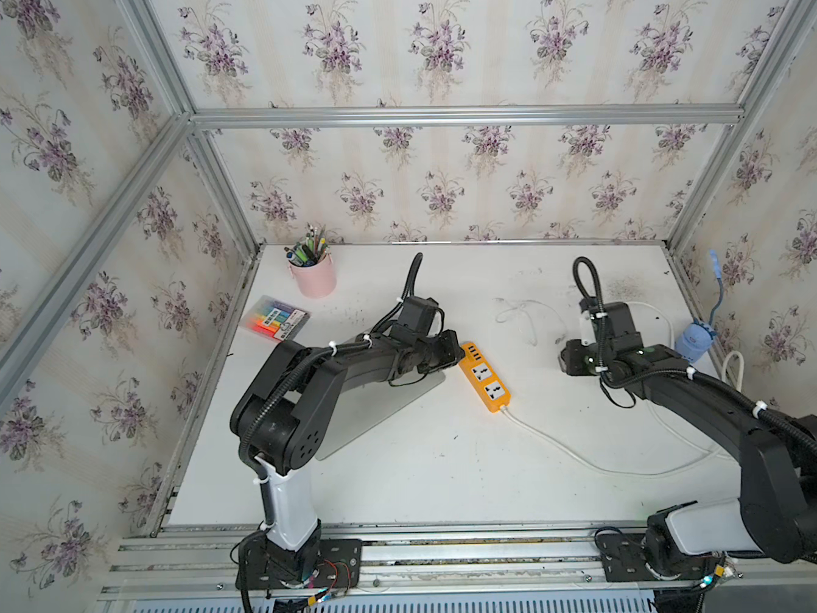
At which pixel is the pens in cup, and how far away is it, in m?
(314, 248), 1.049 m
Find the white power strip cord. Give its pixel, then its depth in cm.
(509, 430), 89.7 cm
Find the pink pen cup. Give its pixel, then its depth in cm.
(318, 280), 104.3 cm
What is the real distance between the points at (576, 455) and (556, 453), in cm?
3.8
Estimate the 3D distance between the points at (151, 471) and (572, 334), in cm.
90.5
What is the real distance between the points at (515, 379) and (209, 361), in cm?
70.6
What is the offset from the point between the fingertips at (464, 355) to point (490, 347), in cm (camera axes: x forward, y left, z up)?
3.8, -5.9, 1.2
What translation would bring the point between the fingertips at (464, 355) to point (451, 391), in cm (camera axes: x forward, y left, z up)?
-1.3, 2.9, -7.4
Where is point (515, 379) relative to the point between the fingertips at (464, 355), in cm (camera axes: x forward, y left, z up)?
-0.4, -10.8, -5.1
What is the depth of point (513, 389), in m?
0.939
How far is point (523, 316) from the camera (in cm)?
107.1
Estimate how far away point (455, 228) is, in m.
1.218
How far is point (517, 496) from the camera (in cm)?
81.4
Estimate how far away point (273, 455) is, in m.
0.489
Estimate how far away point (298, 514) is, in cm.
60.5
